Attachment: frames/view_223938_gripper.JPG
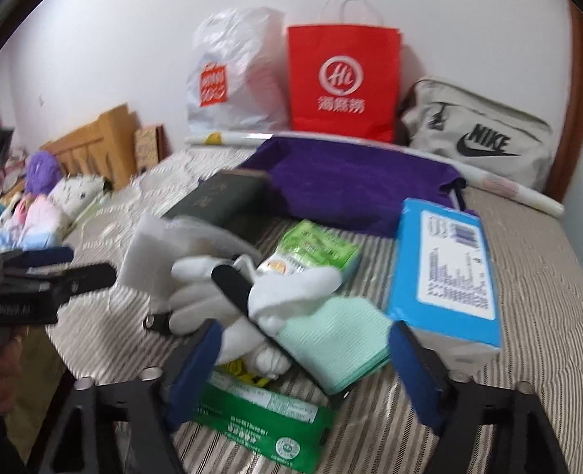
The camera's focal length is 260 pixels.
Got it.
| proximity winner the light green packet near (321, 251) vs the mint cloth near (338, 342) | mint cloth |
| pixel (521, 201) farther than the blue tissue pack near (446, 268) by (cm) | 18.0 |
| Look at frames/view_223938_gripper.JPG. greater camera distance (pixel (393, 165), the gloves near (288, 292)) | pixel (393, 165) |
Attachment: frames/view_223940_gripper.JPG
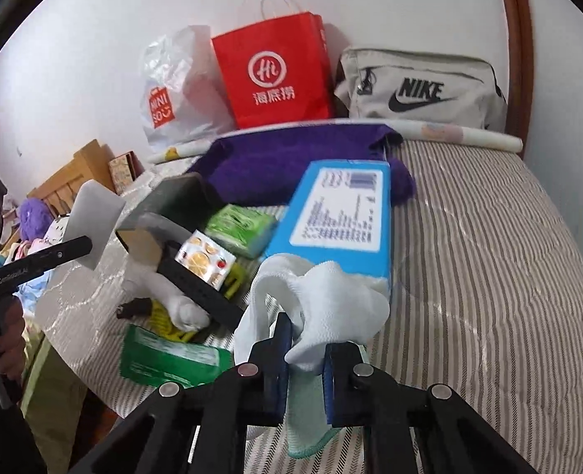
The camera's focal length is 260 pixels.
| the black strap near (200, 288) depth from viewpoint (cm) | 21.2 |
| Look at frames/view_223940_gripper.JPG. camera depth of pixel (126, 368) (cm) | 18.2 |
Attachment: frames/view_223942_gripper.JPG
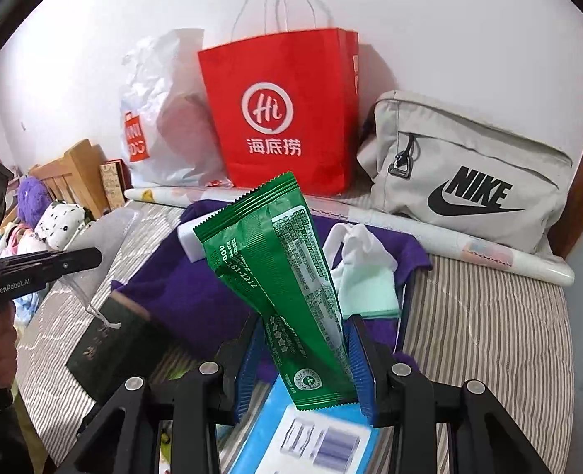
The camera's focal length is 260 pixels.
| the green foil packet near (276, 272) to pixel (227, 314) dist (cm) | 20.4 |
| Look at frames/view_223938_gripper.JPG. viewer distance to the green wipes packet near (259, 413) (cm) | 13.7 |
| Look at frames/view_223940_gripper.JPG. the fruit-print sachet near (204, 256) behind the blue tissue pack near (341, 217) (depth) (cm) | 3.6 |
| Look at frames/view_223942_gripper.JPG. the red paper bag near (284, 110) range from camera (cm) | 34.1 |
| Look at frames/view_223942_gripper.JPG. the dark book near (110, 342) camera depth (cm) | 19.8 |
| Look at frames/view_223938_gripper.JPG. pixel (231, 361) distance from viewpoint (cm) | 16.1 |
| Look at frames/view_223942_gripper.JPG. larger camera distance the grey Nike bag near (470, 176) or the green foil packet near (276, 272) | grey Nike bag |
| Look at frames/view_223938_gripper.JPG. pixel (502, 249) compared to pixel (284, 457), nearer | pixel (284, 457) |
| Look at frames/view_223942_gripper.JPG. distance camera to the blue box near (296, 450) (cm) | 12.8 |
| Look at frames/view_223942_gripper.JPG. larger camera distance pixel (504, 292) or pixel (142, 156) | pixel (142, 156) |
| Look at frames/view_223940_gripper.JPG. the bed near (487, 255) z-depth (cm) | 20.5 |
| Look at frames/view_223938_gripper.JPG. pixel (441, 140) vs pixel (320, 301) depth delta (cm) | 25.2 |
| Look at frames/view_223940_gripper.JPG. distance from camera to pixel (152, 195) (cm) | 30.7 |
